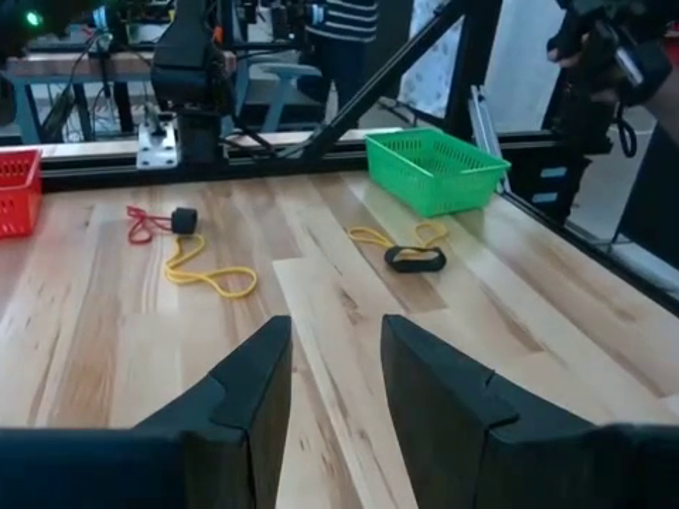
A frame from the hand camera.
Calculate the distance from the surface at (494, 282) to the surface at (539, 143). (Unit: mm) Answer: About 394 millimetres apart.
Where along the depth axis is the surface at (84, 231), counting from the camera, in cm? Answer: Estimated at 45.3 centimetres.
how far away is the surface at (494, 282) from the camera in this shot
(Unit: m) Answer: It's about 0.431 metres away.
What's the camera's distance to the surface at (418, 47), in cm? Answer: Somewhere near 58.9 centimetres.
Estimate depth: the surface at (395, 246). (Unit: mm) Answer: Somewhere near 466 millimetres.
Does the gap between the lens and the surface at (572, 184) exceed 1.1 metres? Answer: nope
